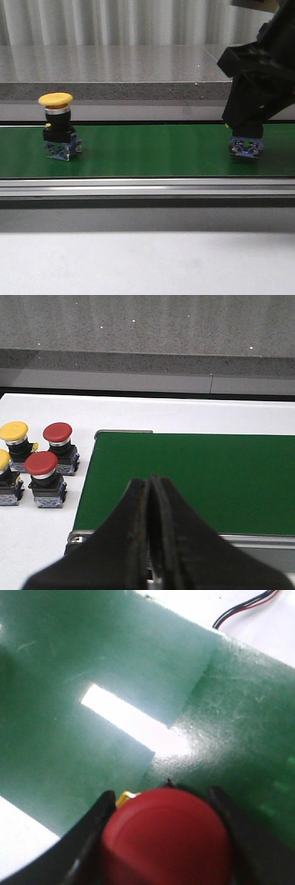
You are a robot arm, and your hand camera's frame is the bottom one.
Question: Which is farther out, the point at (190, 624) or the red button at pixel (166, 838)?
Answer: It's the point at (190, 624).

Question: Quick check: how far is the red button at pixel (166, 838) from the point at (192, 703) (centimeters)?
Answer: 10.5 centimeters

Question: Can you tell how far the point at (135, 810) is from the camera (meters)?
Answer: It's about 0.083 meters away.

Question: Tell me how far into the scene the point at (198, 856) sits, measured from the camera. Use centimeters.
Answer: About 7.7 centimeters from the camera.

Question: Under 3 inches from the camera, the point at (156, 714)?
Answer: no

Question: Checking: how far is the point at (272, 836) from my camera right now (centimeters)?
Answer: The camera is 7.9 centimeters from the point at (272, 836).

